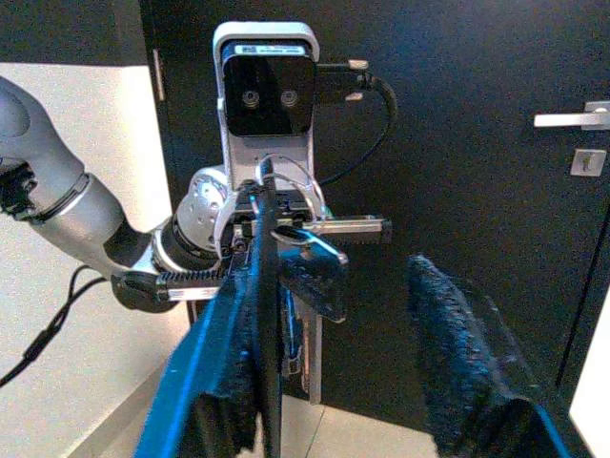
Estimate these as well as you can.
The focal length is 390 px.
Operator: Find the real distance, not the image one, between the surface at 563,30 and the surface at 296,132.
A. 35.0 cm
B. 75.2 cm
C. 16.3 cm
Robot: B
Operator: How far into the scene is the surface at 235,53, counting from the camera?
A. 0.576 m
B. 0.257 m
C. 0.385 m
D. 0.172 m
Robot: D
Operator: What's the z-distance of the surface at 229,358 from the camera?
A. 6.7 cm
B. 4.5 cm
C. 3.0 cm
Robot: A
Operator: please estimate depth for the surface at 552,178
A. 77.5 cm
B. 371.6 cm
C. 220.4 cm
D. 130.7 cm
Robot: A
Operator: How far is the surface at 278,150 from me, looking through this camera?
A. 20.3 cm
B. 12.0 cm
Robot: A
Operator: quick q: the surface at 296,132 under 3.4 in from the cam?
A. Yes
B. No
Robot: B
